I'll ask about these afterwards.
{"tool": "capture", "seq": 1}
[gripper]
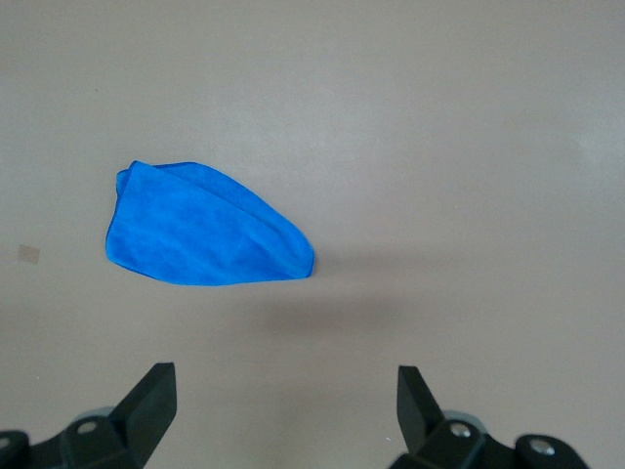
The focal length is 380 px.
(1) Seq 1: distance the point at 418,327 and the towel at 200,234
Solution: approx. 14.2 inches
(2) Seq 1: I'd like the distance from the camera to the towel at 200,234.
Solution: approx. 21.7 inches
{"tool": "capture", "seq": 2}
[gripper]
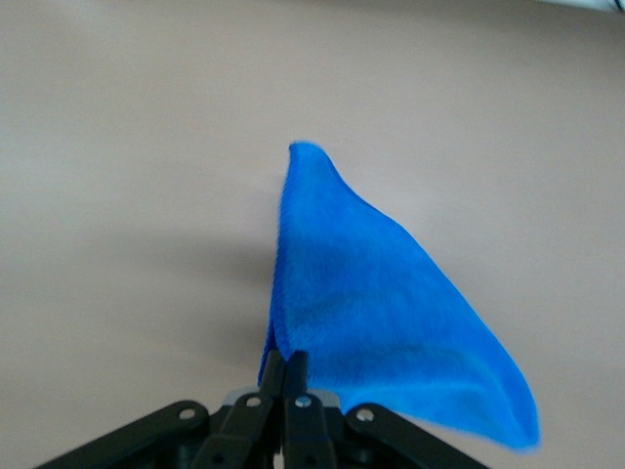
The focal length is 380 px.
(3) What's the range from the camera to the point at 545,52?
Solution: approx. 13.2 inches
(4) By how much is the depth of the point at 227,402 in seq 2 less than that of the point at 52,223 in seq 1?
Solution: 17.1 inches
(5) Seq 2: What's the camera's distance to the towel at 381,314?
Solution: approx. 8.4 inches
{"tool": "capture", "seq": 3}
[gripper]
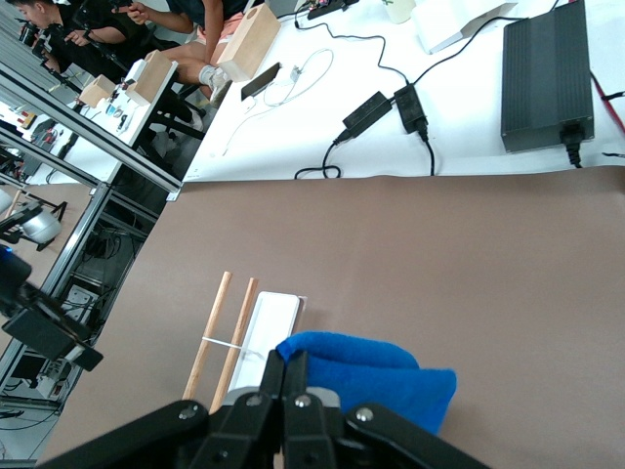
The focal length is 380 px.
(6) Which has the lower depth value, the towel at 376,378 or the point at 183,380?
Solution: the towel at 376,378
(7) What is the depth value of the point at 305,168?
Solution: approx. 36.3 inches
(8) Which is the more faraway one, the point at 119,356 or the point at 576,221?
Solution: the point at 119,356
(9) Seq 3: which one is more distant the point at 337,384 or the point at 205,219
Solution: the point at 205,219
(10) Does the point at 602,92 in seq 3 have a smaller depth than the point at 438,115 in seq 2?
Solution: no
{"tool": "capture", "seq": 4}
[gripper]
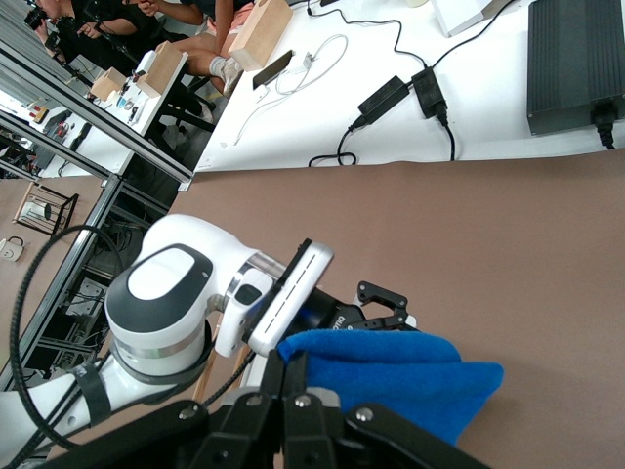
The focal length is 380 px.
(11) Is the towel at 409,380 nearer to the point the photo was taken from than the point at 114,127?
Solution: yes
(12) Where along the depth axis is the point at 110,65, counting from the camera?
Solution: approx. 96.9 inches
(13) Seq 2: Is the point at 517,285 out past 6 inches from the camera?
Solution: yes
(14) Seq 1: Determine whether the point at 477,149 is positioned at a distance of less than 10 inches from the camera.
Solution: no
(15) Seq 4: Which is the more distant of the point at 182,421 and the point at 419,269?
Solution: the point at 419,269
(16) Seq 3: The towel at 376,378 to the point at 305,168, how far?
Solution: approx. 30.9 inches
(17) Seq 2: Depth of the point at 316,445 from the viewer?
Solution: approx. 3.6 inches
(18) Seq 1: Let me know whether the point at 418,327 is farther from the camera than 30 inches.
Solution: no
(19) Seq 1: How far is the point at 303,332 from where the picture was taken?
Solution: approx. 23.0 inches
